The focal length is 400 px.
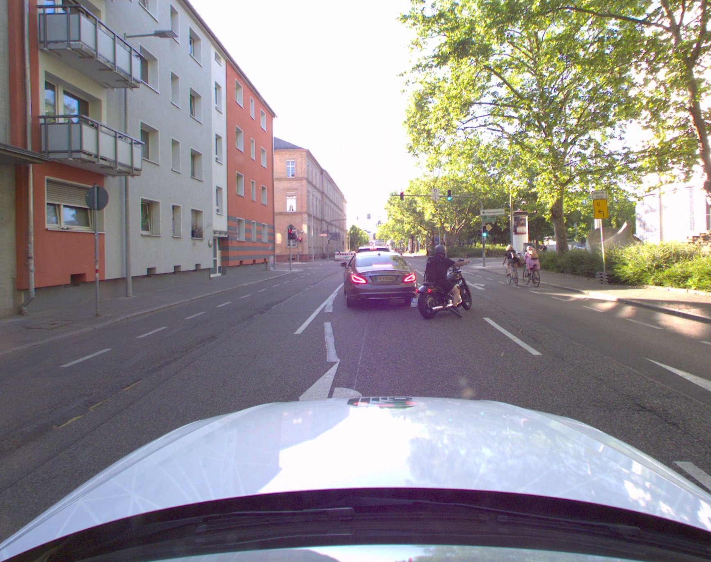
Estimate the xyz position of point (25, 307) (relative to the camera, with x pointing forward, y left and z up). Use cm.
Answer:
(1005, 790, -58)

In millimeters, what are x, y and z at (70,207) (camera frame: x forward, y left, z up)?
(11933, 8321, 2163)

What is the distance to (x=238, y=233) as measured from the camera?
22228mm

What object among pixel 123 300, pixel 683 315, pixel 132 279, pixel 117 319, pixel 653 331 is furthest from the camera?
pixel 132 279

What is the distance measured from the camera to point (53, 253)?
10.8 m

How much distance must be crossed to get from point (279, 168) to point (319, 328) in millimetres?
43791

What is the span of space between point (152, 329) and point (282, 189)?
138 ft

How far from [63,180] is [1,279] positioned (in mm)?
2959

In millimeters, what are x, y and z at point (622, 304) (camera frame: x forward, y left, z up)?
(10186, -7006, -604)

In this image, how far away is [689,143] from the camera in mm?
13245

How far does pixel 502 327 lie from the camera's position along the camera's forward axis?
7.50 meters

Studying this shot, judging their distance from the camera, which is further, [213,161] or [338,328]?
[213,161]

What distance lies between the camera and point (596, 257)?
50.3ft

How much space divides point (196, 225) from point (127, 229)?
5.86 metres

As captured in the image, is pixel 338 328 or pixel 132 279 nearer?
pixel 338 328

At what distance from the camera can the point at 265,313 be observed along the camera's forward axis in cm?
1011

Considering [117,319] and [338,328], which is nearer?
[338,328]

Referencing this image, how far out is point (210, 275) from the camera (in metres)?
20.6

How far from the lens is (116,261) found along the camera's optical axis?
13.2 meters

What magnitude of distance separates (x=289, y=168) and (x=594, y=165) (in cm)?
3549

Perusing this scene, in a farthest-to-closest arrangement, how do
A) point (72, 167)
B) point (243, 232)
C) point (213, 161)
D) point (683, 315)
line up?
point (243, 232) → point (213, 161) → point (72, 167) → point (683, 315)

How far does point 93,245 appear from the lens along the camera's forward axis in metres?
12.2

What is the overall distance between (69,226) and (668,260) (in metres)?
18.4
